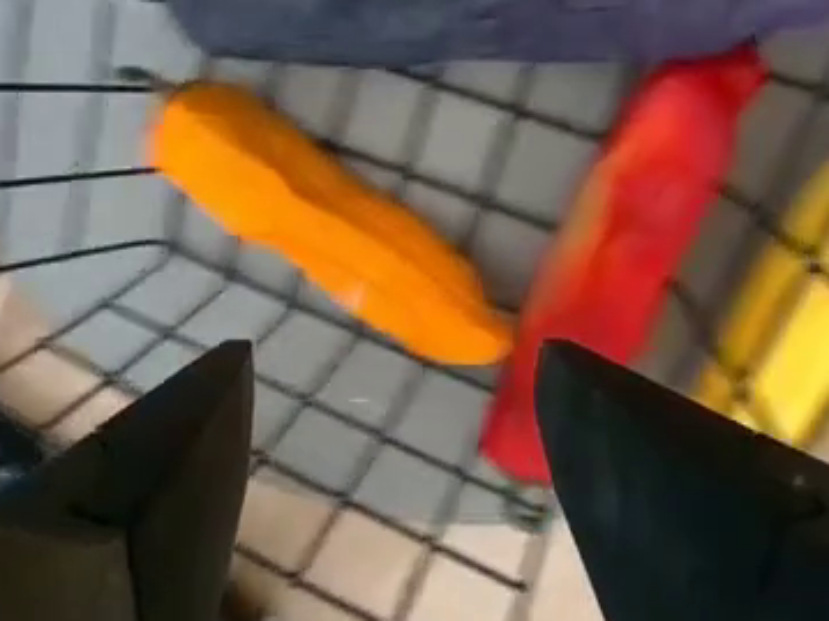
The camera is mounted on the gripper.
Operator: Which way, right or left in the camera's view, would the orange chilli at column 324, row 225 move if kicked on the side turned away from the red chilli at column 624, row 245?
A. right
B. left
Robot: A
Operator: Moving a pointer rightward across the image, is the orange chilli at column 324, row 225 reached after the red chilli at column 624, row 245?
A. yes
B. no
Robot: B
